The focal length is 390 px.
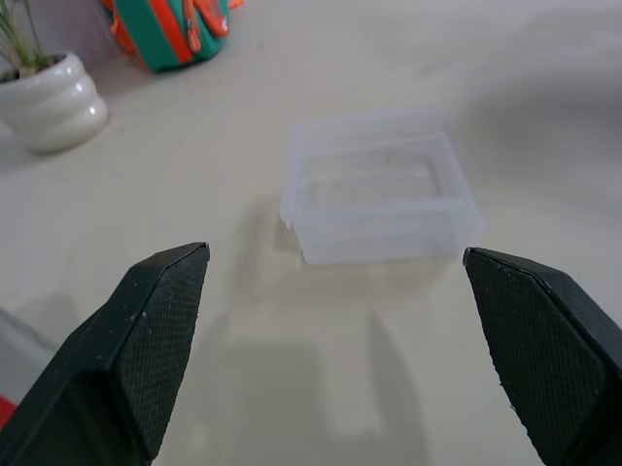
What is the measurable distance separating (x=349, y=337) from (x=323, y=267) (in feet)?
0.164

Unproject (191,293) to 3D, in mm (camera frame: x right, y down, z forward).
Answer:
(-27, 14, 88)

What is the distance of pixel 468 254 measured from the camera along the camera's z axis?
0.103 meters

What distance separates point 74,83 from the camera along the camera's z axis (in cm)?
41.9

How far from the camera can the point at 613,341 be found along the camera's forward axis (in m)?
0.061

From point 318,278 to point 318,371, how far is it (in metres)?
0.058

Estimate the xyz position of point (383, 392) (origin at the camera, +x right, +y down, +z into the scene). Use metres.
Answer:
(0.032, 0.069, 0.167)

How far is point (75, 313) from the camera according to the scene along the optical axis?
247 millimetres

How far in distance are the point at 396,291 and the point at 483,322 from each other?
11.1 centimetres

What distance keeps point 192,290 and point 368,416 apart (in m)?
0.109

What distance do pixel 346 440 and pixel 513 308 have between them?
0.348ft

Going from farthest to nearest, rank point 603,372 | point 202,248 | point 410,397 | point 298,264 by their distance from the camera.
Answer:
1. point 298,264
2. point 410,397
3. point 202,248
4. point 603,372

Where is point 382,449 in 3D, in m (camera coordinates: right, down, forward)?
(0.028, 0.085, 0.149)

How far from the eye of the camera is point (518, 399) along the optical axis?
0.077 metres

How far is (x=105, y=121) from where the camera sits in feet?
1.581

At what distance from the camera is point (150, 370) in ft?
0.218

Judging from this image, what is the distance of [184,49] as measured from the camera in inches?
20.56

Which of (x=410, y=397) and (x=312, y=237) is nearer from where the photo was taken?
(x=410, y=397)

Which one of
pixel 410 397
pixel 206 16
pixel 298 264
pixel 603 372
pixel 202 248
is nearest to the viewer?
pixel 603 372

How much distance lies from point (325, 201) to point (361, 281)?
7.5cm

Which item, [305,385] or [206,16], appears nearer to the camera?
[305,385]

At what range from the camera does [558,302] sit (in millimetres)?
68

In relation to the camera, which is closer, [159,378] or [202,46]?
[159,378]
